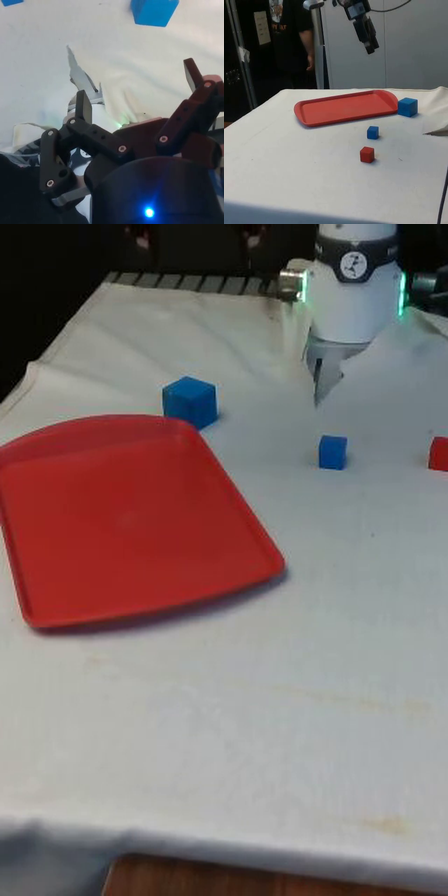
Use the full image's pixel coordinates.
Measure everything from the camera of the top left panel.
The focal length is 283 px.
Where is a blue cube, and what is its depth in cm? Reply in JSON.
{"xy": [154, 11], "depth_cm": 41.0}
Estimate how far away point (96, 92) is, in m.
0.657
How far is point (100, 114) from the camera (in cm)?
67.2
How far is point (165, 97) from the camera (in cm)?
69.5
